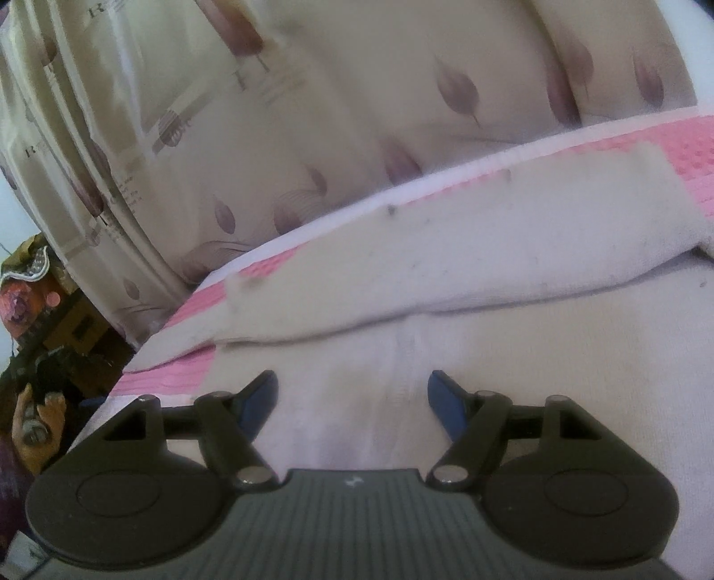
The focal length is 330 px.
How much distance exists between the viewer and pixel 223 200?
603mm

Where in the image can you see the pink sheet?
(696,151)

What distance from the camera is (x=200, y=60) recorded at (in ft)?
1.36

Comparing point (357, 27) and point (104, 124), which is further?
point (104, 124)

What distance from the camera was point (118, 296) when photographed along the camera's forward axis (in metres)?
0.86

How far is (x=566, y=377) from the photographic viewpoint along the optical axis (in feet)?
0.41

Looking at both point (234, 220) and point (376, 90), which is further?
point (234, 220)

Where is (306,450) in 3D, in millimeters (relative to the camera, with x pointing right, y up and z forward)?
(-30, -84, 171)

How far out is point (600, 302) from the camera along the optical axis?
139 mm

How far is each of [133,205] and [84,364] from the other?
1.806 feet

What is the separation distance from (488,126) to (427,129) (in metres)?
0.09

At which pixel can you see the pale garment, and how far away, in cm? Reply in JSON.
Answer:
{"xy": [446, 267], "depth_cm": 23.5}

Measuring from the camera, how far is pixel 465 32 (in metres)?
0.33

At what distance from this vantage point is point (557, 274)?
0.17 meters

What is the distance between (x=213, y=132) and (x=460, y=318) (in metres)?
0.56

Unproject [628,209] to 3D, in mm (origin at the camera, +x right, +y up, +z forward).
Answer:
(188, 64, 169)

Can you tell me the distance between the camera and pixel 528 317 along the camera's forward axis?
16.2 centimetres

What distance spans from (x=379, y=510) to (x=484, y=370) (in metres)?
0.12

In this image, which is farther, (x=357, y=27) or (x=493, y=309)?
(x=357, y=27)
